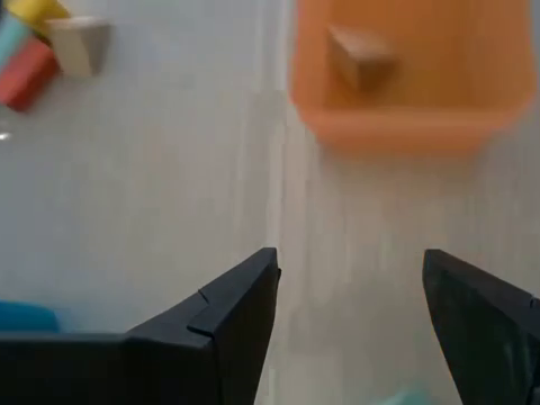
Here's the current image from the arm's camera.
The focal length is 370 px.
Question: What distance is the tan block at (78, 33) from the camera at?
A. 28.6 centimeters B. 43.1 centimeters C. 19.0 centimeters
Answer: A

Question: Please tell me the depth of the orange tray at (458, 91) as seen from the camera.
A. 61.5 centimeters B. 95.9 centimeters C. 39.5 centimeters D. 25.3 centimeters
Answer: D

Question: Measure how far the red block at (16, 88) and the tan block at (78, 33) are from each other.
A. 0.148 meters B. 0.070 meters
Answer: B

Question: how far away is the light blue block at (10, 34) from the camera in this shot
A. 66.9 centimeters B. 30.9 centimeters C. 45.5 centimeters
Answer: B

